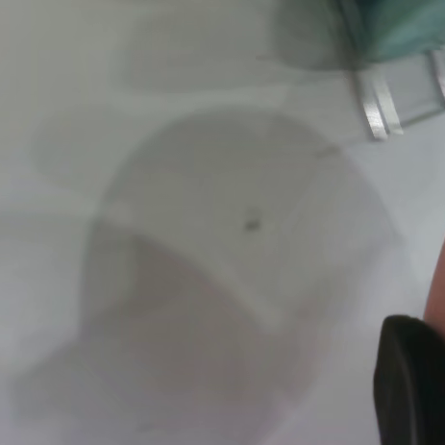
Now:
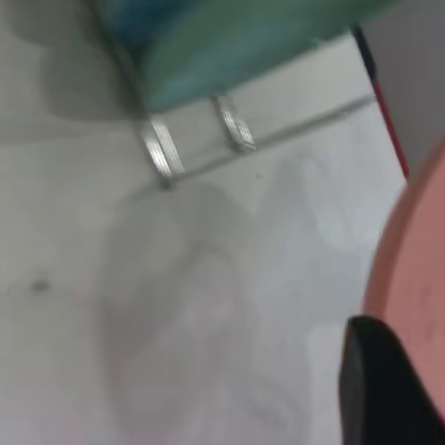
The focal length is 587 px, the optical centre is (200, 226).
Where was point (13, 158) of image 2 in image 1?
[248, 102]
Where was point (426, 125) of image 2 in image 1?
out of view
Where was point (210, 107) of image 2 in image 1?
[424, 64]
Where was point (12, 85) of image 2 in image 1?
[247, 33]
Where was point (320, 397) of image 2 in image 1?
out of view
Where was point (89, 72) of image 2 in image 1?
[313, 24]
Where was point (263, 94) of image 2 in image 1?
out of view
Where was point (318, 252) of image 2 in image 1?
out of view
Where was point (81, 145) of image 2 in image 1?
[304, 94]
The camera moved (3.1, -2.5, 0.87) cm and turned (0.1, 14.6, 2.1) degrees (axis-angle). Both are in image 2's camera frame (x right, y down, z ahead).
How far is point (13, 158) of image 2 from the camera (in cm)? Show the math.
In image 1: (248, 102)
Lens distortion: small
Without the rotation = (248, 102) rotated by (-0.1, -14.6, -2.1) degrees = (93, 103)
Parallax in x = 93 - 13 = 80 px
Pixels from centre = 93 - 200 = -107 px
Depth = (focal length * move right - pixels from centre * move ahead) / parallax = (587 * 3.1 - (-107) * 0.87) / 80 = (1819.7 - (-93.09)) / 80 = 1912.79 / 80 = 23.9 cm
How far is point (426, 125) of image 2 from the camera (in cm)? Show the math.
In image 1: out of view, so can't triangulate
Depth by eye: about 131.0 cm
